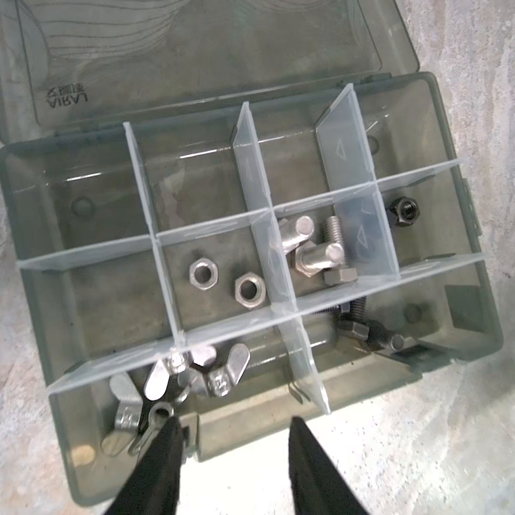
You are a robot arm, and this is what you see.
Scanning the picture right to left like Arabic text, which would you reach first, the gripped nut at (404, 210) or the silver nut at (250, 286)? the gripped nut
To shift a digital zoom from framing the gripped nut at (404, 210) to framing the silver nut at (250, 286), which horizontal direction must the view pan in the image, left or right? left
